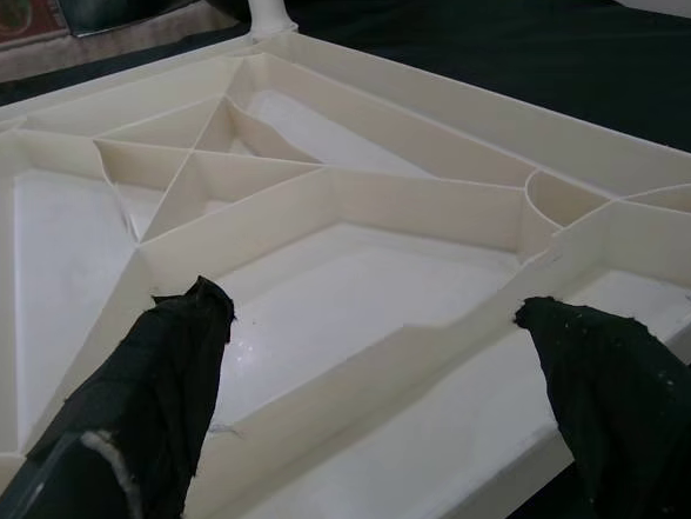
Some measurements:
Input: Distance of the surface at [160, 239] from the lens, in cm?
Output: Looks like 19.3 cm.
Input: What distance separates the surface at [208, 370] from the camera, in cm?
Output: Its depth is about 8.9 cm.
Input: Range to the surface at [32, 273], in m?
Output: Estimated at 0.236 m.
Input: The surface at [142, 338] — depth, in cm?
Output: 7.3 cm.
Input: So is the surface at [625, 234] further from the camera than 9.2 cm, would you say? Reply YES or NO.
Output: YES
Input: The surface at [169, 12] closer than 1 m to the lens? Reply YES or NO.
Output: YES
